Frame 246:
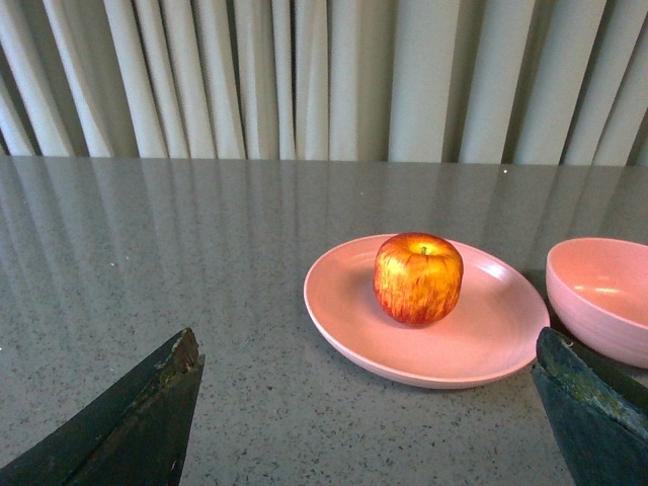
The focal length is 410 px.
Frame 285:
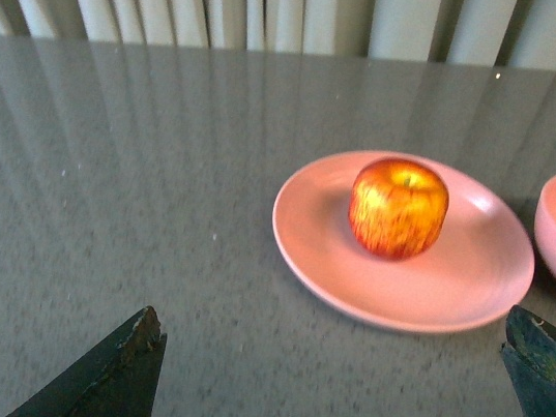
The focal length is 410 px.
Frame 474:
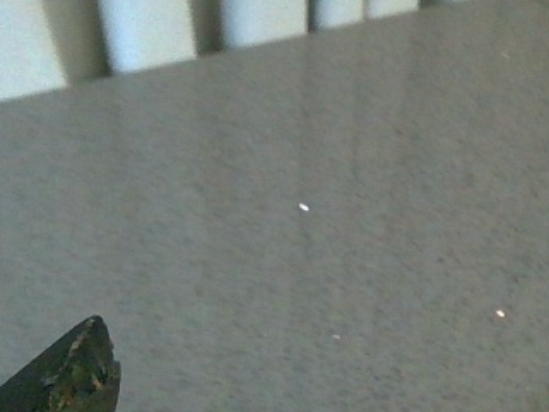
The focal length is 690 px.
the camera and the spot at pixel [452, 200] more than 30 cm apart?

Yes.

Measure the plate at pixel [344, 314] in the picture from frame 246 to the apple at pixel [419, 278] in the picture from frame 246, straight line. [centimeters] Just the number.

7.4

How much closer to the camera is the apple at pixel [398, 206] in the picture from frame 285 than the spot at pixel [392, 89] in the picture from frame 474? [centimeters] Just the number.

29.2

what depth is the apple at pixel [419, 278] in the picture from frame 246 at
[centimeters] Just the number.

29.4

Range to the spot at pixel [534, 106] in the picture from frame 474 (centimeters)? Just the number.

54.7

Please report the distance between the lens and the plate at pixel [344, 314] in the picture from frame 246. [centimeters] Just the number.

33.6

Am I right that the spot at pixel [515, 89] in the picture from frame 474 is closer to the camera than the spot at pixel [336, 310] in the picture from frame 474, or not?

No.

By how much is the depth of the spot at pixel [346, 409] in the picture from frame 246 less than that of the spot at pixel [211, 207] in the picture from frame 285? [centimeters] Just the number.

9.9

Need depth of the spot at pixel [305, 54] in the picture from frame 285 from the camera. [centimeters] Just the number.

66.3

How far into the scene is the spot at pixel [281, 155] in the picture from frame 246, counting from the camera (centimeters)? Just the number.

71.9

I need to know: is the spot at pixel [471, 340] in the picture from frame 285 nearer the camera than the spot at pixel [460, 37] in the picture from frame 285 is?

Yes.

